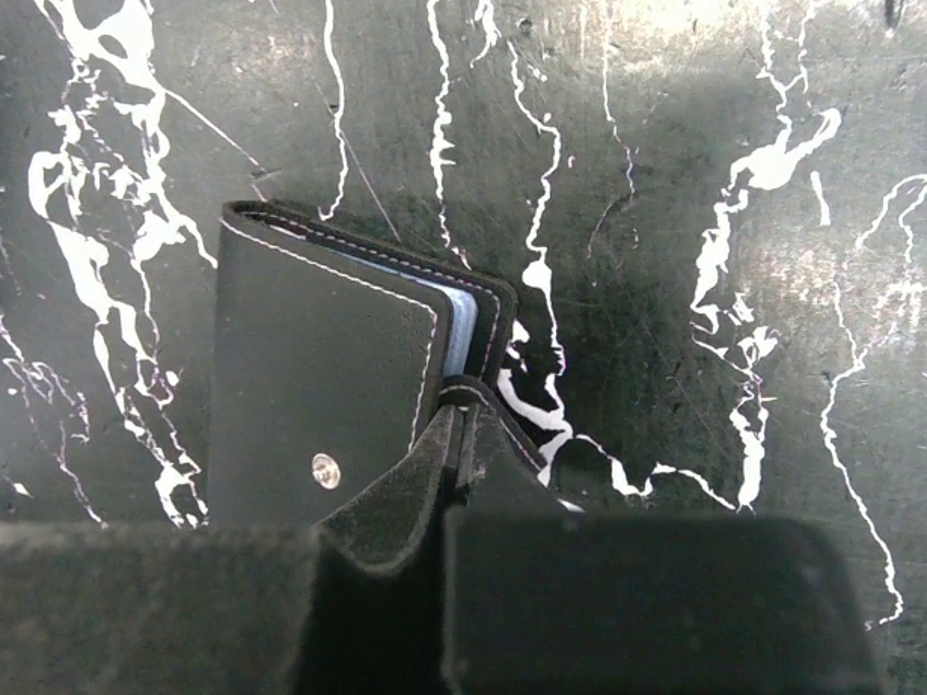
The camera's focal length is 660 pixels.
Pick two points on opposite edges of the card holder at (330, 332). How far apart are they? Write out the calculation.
Real size ≈ 7.6 cm
Opposite edges: (215, 362), (495, 376)
Apparent size = √((495 - 215)² + (376 - 362)²) = 280 px
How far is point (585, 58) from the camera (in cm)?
13.9
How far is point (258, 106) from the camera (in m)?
0.163
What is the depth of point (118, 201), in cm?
18.6
